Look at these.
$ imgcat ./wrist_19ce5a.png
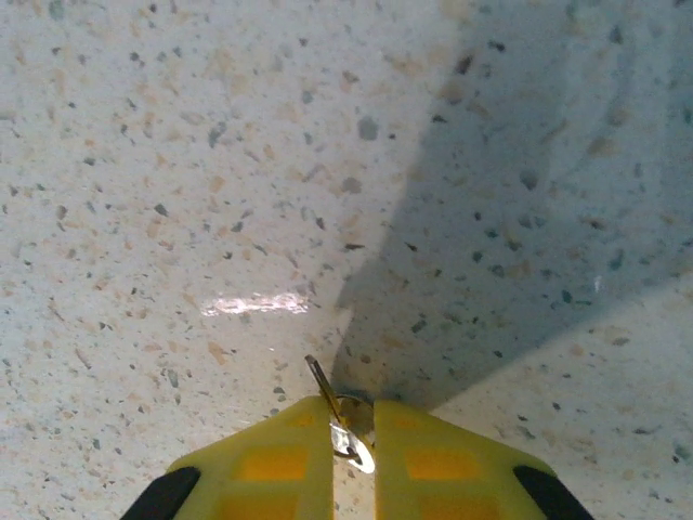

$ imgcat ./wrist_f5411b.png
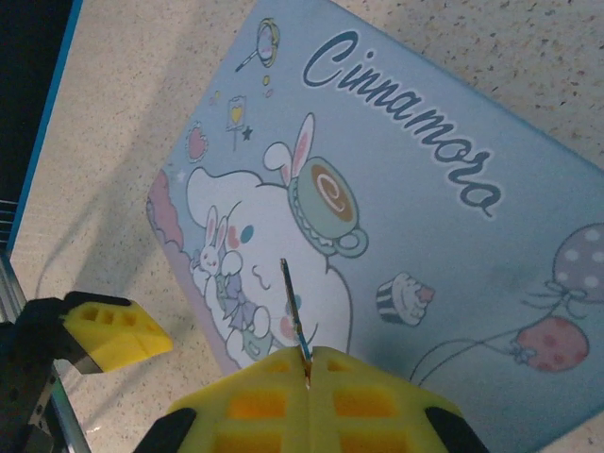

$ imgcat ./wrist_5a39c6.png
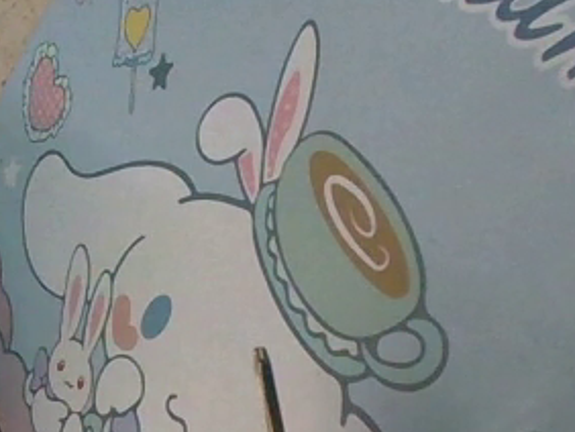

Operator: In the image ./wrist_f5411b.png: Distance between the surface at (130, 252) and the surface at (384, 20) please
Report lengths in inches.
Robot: 11.3 inches.
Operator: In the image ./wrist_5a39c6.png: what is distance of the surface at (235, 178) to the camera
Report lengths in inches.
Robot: 4.7 inches.
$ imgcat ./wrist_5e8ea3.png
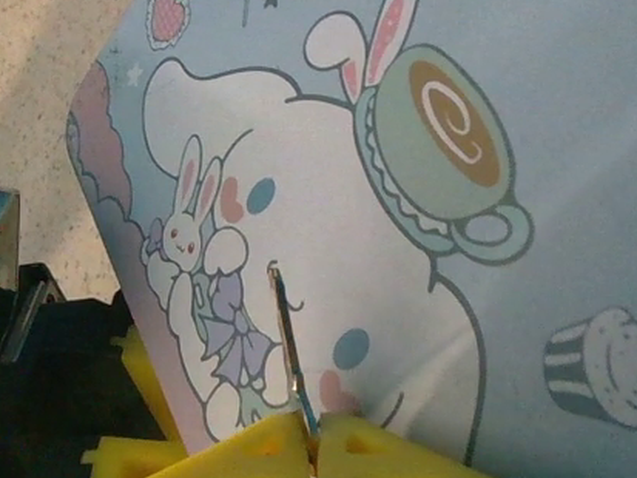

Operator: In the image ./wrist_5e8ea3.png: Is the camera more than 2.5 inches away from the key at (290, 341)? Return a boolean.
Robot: True
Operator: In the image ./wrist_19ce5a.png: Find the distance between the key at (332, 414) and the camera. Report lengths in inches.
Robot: 3.5 inches.
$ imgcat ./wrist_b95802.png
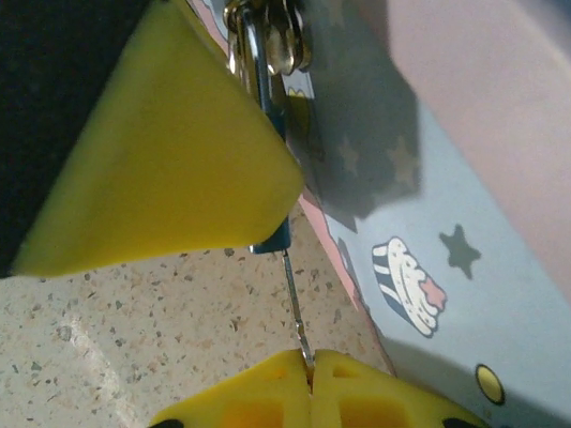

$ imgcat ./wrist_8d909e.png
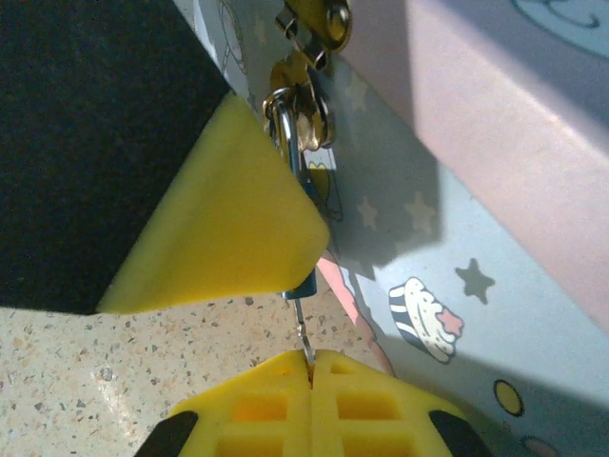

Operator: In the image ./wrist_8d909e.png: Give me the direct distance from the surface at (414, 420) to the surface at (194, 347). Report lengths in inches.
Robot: 4.2 inches.
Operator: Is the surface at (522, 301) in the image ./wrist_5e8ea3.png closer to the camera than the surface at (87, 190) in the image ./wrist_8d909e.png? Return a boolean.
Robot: False
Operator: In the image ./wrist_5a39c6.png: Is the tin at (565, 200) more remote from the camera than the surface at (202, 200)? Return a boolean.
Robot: False
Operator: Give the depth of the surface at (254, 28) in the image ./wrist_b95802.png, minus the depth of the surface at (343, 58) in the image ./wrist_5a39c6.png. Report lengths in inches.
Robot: -1.6 inches.
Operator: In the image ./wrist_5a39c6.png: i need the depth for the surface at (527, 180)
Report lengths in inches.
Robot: 3.5 inches.
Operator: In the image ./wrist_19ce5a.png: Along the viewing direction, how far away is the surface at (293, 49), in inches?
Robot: 2.8 inches.
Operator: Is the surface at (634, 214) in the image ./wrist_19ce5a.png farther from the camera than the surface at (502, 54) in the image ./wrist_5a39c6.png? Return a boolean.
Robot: False
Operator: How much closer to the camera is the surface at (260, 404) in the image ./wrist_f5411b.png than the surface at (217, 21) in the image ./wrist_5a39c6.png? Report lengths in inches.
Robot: 2.2 inches.
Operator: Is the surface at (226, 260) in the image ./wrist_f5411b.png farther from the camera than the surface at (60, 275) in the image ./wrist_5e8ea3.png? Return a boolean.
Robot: False
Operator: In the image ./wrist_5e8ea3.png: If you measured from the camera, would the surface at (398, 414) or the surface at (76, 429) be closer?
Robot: The surface at (398, 414).
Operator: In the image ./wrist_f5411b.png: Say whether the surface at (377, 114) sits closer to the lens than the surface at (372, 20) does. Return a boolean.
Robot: True
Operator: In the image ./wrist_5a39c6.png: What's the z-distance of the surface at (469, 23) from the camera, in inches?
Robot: 3.8 inches.
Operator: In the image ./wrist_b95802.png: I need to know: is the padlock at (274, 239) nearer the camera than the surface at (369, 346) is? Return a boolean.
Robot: True
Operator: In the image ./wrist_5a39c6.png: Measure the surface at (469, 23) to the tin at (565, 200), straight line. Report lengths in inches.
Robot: 1.0 inches.
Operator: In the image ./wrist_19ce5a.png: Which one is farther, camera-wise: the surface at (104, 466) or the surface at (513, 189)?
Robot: The surface at (104, 466).
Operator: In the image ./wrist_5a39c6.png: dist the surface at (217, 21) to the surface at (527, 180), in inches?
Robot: 2.4 inches.
